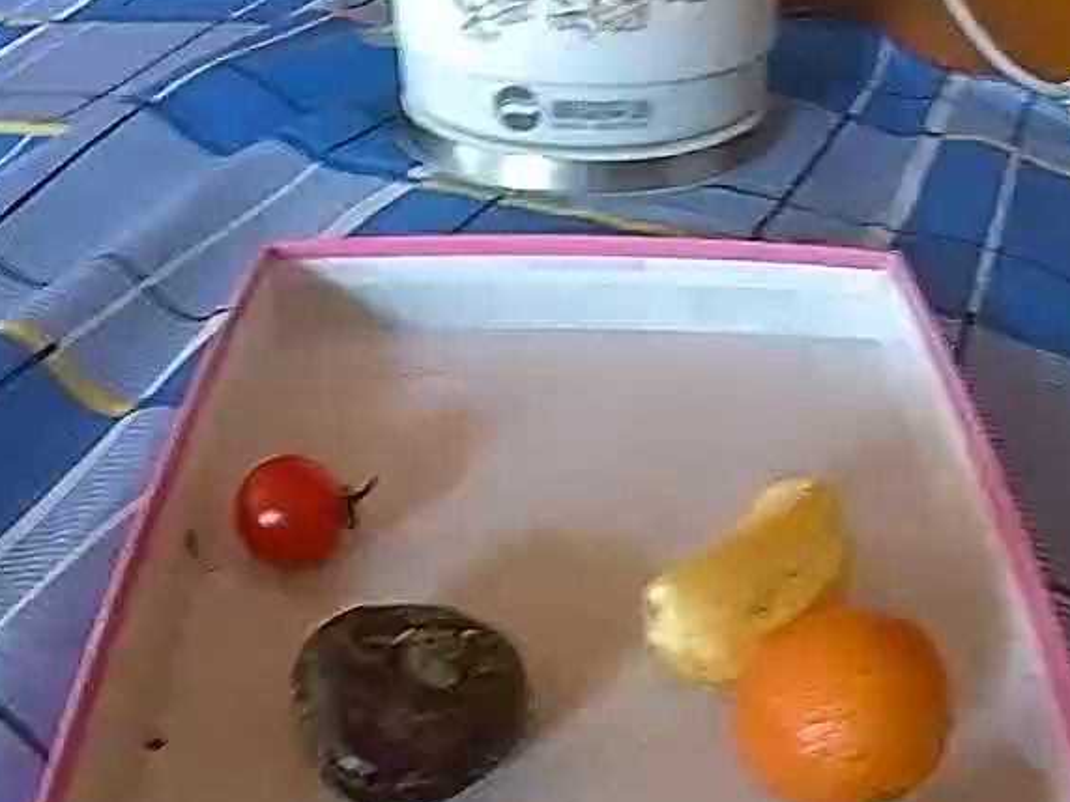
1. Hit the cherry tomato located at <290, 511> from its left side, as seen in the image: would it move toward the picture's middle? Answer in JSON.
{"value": "yes"}
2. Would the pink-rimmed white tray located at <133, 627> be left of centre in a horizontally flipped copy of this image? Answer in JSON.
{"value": "no"}
